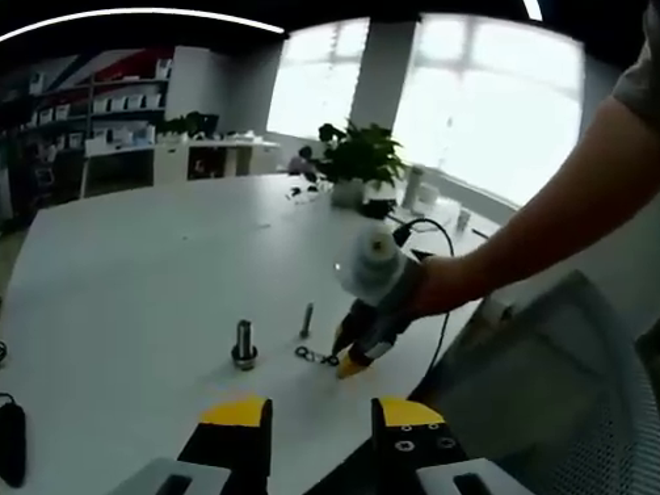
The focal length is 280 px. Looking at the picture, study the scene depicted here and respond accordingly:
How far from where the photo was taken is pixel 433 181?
264.4cm

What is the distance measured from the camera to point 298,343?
0.394 meters

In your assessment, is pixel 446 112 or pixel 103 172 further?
pixel 103 172

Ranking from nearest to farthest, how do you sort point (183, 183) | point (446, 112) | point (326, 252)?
point (326, 252)
point (183, 183)
point (446, 112)

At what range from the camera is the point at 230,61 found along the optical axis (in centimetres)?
437.3

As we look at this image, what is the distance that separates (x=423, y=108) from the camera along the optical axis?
2.570 metres

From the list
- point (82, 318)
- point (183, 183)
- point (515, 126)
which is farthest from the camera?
point (515, 126)

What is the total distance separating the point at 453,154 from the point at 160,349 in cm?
283.3

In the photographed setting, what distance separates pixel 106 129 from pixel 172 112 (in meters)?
1.285

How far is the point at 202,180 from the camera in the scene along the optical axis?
3.815 ft

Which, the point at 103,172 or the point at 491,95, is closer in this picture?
the point at 491,95

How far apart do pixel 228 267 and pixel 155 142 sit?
2.981 meters

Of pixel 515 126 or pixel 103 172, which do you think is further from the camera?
pixel 103 172

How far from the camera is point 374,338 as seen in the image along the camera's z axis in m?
0.300

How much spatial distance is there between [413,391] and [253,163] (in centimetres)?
339.7

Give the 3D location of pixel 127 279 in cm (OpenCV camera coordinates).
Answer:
(-38.9, 5.0, 43.1)

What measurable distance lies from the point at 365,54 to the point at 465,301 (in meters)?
3.483

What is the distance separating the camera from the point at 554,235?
210 millimetres

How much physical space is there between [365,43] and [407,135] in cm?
135.6

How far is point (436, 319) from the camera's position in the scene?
52.0cm

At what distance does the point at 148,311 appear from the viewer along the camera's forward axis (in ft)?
1.223

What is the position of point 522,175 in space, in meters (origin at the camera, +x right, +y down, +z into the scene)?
(1.771, -0.714, 2.056)

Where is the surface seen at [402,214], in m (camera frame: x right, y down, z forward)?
(0.321, -0.150, 1.209)
